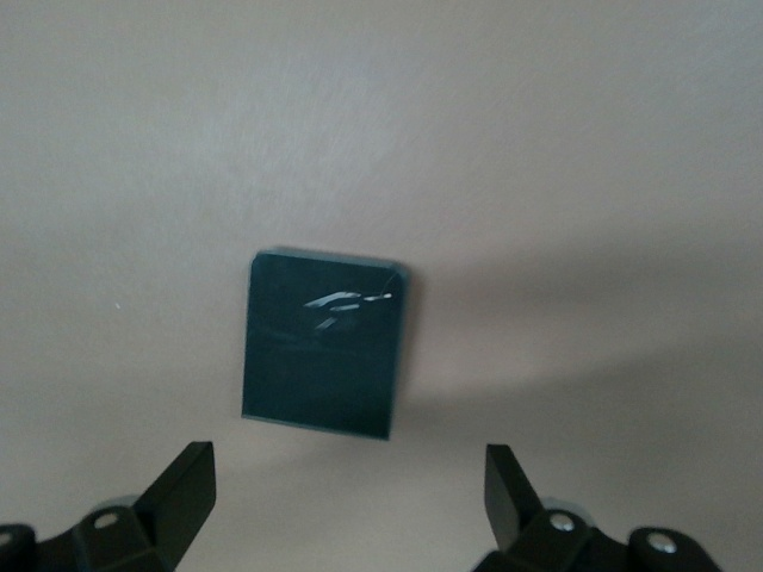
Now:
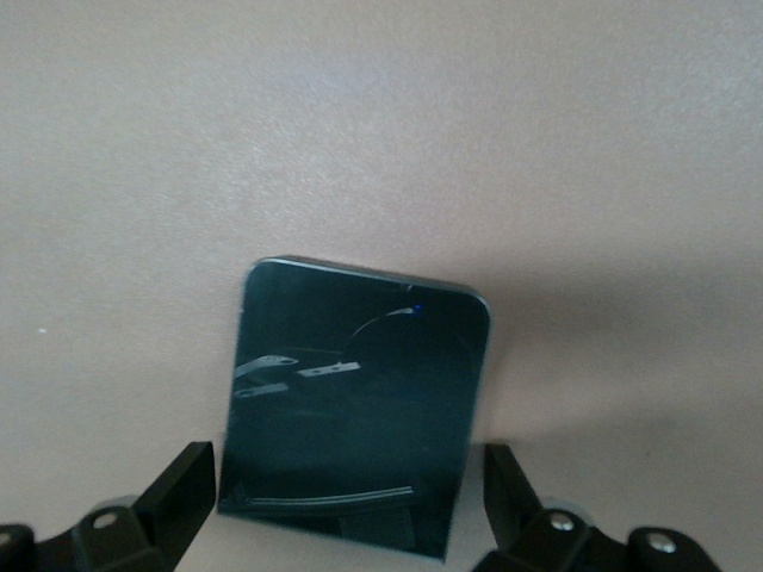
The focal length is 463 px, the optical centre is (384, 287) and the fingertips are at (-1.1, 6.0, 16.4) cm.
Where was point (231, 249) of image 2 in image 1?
[236, 244]
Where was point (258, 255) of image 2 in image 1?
[257, 248]
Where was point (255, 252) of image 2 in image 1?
[256, 245]
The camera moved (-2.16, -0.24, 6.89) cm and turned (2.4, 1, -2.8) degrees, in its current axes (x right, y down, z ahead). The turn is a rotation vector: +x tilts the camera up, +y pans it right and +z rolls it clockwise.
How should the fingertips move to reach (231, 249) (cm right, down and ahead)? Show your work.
In image 1: (236, 244)
Lens distortion: small
Without the rotation = (236, 244) rotated by (-2.4, -1, 2.8) degrees = (229, 256)
Parallax in y = 256 - 249 = 7 px, too small to triangulate
Depth by eye ~ 15.0 cm
Right of the camera = (x - centre x) * depth / focal length = (231 - 384) * 15.0 / 463 = -5.0 cm
Down from the camera = (y - centre y) * depth / focal length = (249 - 287) * 15.0 / 463 = -1.2 cm
Offset = (right, down, depth) - fingertips = (-5.0, -1.2, 15.0) - (-1.1, 6.0, 16.4) = (-3.9, -7.2, -1.4) cm
Would the fingertips close on that exact spot? no
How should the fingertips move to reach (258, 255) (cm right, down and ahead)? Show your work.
In image 1: (257, 248)
Lens distortion: small
Without the rotation = (257, 248) rotated by (-2.4, -1, 2.8) degrees = (250, 261)
Parallax in x = 250 - 258 = -8 px, too small to triangulate
Depth by eye ~ 15.0 cm
Right of the camera = (x - centre x) * depth / focal length = (258 - 384) * 15.0 / 463 = -4.1 cm
Down from the camera = (y - centre y) * depth / focal length = (255 - 287) * 15.0 / 463 = -1.0 cm
Offset = (right, down, depth) - fingertips = (-4.1, -1.0, 15.0) - (-1.1, 6.0, 16.4) = (-3.0, -7.0, -1.4) cm
Would the fingertips close on that exact spot? no
